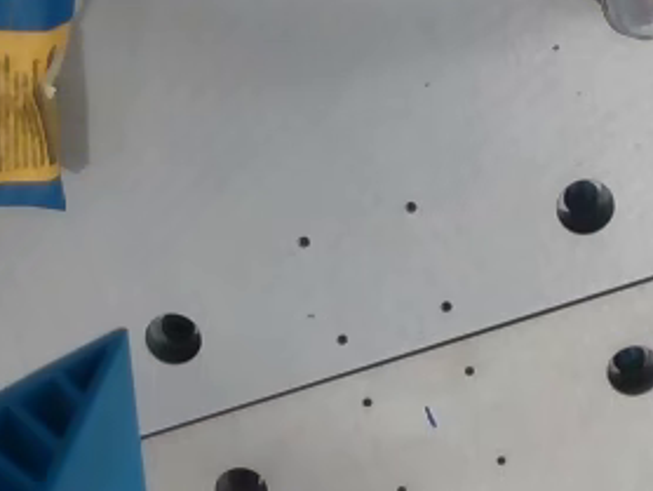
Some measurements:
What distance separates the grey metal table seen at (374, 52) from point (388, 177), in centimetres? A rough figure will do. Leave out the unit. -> 4
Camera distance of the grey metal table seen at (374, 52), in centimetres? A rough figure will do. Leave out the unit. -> 44
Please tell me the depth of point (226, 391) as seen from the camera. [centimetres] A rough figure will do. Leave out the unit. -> 48
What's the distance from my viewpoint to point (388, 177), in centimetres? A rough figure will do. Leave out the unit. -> 45
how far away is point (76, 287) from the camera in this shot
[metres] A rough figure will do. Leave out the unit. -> 0.47
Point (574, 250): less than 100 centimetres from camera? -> yes
